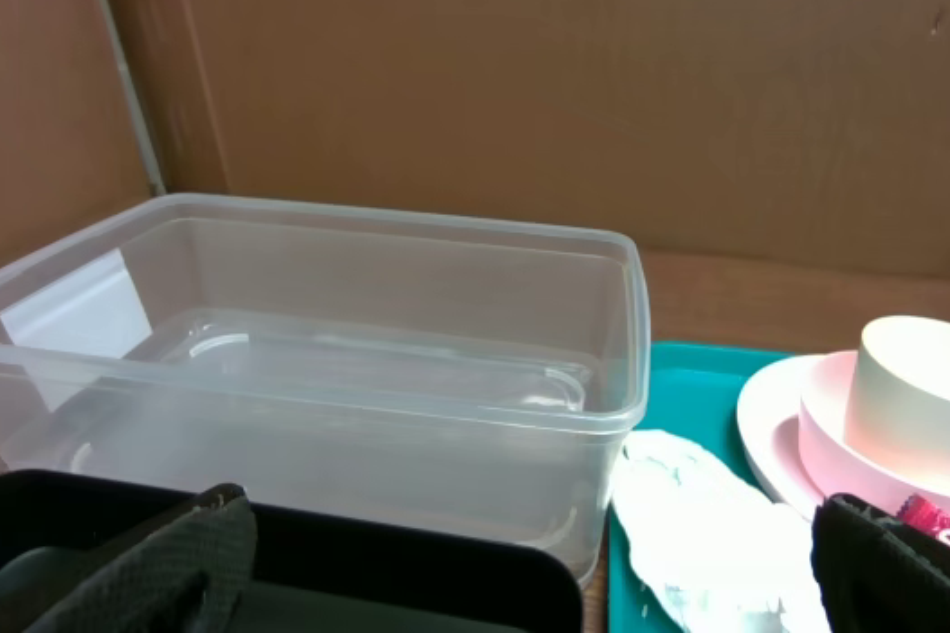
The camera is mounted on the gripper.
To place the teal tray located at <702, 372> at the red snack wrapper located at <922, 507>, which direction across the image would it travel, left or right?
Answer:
right
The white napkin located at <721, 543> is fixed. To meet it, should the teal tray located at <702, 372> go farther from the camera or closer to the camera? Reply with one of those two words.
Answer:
closer
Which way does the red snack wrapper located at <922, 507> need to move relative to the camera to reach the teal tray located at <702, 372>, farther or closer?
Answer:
farther
